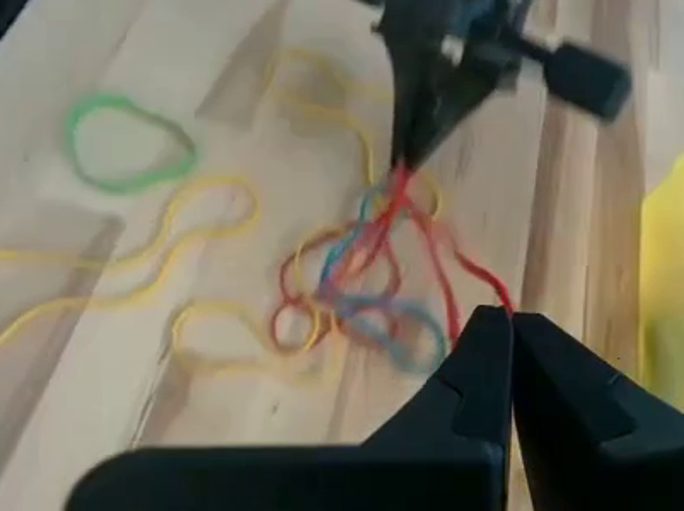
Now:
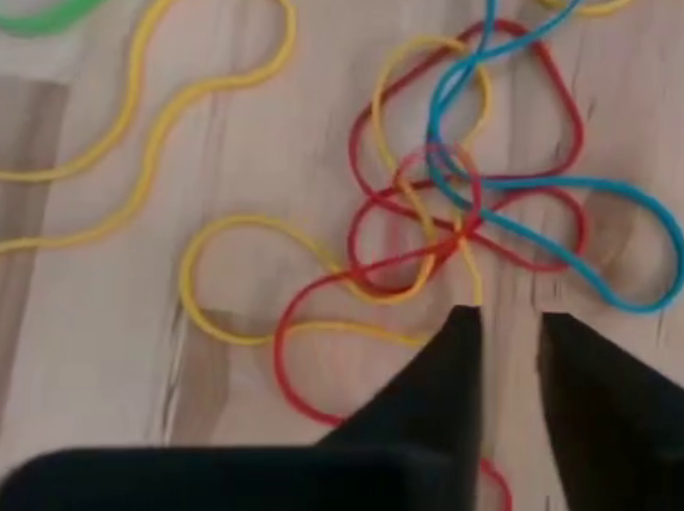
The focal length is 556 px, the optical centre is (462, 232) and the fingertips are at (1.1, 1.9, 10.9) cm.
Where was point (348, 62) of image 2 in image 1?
[283, 232]
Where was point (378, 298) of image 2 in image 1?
[283, 355]
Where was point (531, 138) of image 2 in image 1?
[374, 281]
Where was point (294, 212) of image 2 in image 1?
[241, 304]
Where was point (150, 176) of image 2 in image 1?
[165, 274]
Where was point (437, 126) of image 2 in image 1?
[328, 269]
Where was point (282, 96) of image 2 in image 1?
[245, 244]
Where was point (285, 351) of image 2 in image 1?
[225, 381]
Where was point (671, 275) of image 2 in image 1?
[437, 357]
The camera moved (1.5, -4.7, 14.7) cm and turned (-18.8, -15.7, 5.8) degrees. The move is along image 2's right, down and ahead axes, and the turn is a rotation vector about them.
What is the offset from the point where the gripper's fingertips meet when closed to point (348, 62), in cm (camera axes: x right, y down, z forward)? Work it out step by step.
In image 1: (283, 232)
Lens distortion: small
With the camera's turn undone = (283, 232) rotated by (18.8, 15.7, -5.8) degrees = (429, 58)
Shift in x = 429 - 348 = 81 px
Pixels from centre = 429 - 462 = -33 px
Depth = (focal length · move right - pixels from centre · move ahead) / shift = (556 · 1.5 - (-33) · 14.7) / 81 = (834 - (-485.1)) / 81 = 1319.1 / 81 = 16.3 cm
Right of the camera = (x - centre x) · depth / focal length = (348 - 462) · 16.3 / 556 = -3.3 cm
Down from the camera = (y - centre y) · depth / focal length = (62 - 232) · 16.3 / 556 = -5.0 cm
Offset = (right, down, depth) - fingertips = (-3.3, -5.0, 16.3) - (1.1, 1.9, 10.9) = (-4.4, -6.9, 5.4) cm
Would the fingertips close on that exact spot? no
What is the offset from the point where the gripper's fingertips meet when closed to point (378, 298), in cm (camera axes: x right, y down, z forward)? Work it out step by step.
In image 1: (283, 355)
Lens distortion: small
With the camera's turn undone = (283, 355) rotated by (18.8, 15.7, -5.8) degrees = (447, 177)
Shift in y = 177 - 298 = -121 px
Pixels from centre = 177 - 232 = -55 px
Depth = (focal length · move down - pixels from centre · move ahead) / shift = (556 · (-4.7) - (-55) · 14.7) / (-121) = (-2613.2 - (-808.5)) / (-121) = -1804.7 / (-121) = 14.9 cm
Right of the camera = (x - centre x) · depth / focal length = (378 - 462) · 14.9 / 556 = -2.3 cm
Down from the camera = (y - centre y) · depth / focal length = (298 - 232) · 14.9 / 556 = 1.8 cm
Offset = (right, down, depth) - fingertips = (-2.3, 1.8, 14.9) - (1.1, 1.9, 10.9) = (-3.4, -0.1, 4.0) cm
Would the fingertips close on that exact spot? no
